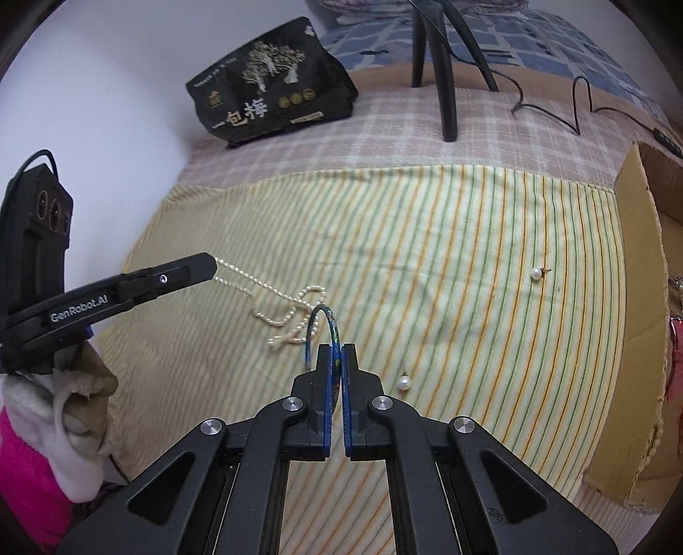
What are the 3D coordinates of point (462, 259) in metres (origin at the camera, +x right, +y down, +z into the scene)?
(0.089, -0.017, 0.170)

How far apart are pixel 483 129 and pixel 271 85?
265 millimetres

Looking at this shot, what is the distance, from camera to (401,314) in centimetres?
17.4

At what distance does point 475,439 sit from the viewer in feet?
0.18

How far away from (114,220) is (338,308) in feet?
1.47

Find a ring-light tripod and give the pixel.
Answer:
(444, 64)

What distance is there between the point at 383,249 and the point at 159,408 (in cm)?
30.1

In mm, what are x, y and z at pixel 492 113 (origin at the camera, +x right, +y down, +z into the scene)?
(173, -189, 208)

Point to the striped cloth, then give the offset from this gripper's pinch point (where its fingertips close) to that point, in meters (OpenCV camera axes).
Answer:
[427,239], offset (0.067, -0.069, 0.057)

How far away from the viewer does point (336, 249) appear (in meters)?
0.21

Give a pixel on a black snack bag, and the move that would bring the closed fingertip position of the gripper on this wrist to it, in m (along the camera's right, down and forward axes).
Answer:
[269, 98], offset (-0.091, -0.285, 0.153)

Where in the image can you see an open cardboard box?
(640,299)

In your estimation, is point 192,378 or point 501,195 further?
point 192,378

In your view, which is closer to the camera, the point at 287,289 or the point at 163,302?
the point at 287,289

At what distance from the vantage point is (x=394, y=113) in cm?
26.2

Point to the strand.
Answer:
(265, 287)

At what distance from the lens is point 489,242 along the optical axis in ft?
0.54

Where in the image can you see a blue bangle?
[329, 318]

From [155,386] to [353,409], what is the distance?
297 millimetres

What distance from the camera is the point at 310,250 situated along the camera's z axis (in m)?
0.22

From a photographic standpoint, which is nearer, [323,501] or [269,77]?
[323,501]

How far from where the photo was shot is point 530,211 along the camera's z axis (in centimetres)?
15.7

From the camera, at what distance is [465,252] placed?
17.1 cm
